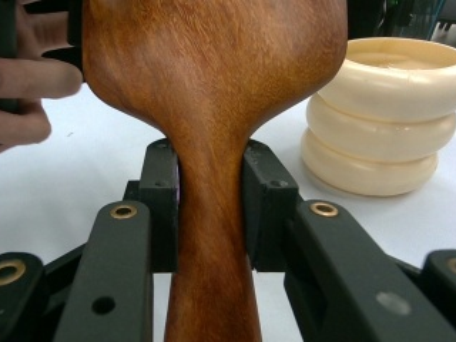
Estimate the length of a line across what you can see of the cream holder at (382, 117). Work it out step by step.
Physical span ≈ 12.7 cm
Opposite edges: (345, 190), (421, 40)
Span in pixels = √((421 - 345)² + (190 - 40)²) = 168 px
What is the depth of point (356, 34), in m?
1.330
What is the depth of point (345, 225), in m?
0.067
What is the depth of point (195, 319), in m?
0.088
